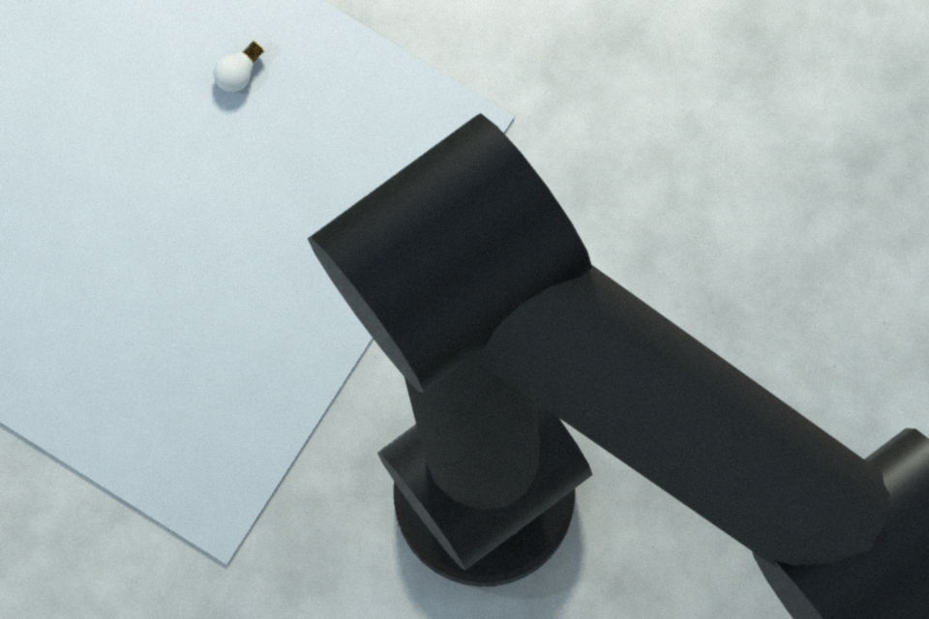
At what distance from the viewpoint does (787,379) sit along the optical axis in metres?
2.393

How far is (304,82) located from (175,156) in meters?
0.102

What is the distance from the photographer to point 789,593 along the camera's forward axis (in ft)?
5.840

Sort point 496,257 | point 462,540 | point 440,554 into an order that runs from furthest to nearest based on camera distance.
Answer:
point 440,554
point 462,540
point 496,257

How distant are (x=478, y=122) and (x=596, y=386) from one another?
138 mm

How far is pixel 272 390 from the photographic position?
7.843 ft

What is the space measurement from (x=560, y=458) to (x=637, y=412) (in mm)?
494

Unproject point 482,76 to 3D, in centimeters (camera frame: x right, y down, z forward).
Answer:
(1.2, -16.1, 243.3)

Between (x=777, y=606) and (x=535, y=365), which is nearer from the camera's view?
(x=535, y=365)

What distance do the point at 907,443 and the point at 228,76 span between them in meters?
0.774

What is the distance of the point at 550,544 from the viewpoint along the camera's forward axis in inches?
92.06

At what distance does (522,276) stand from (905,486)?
0.803 feet

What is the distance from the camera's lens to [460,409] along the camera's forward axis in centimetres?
186.5

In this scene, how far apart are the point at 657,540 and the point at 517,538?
10.1 centimetres

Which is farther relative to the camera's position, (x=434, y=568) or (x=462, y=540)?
(x=434, y=568)

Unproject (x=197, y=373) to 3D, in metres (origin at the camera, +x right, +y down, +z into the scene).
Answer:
(-0.181, 0.044, 2.393)

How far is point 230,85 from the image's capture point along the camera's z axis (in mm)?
2409

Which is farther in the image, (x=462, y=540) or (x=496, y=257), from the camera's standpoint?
(x=462, y=540)

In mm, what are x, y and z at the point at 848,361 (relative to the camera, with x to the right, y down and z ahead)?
(261, 35, 2396)

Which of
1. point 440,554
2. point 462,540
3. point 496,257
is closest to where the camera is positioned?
point 496,257

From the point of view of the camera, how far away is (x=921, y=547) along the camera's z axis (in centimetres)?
174.2

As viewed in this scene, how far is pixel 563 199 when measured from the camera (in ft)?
7.929

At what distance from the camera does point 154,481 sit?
7.807 feet
